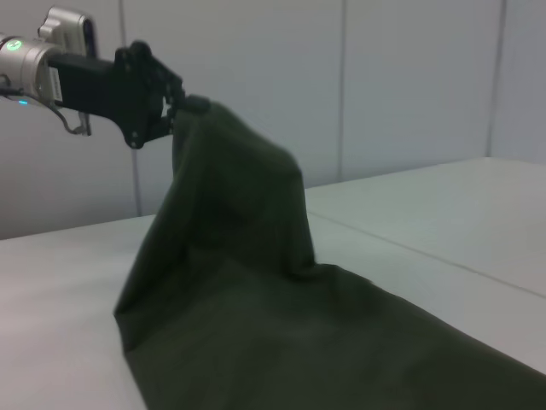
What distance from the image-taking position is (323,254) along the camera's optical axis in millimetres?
618

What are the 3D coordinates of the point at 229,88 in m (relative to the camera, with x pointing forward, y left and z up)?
(0.892, 0.085, 0.202)

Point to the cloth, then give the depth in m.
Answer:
(256, 281), 0.513 m

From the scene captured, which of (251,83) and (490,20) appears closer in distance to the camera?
(251,83)

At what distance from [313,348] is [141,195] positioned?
54.6 cm

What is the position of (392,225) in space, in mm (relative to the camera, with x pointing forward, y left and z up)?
(723, -160, -28)

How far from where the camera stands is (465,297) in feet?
1.598

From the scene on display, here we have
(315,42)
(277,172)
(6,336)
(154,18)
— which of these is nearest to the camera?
(6,336)

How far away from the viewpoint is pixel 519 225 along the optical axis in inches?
27.75

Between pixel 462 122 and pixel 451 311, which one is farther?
pixel 462 122

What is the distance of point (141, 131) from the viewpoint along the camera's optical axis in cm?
48.2

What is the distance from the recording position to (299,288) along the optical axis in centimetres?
50.3

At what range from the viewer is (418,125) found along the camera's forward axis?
111.1 centimetres

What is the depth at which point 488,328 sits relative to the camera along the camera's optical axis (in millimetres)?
426

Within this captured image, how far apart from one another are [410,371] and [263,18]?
2.282 ft

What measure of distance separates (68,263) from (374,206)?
0.463 m

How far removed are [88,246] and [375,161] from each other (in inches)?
24.73

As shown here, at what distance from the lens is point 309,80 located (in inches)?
37.87
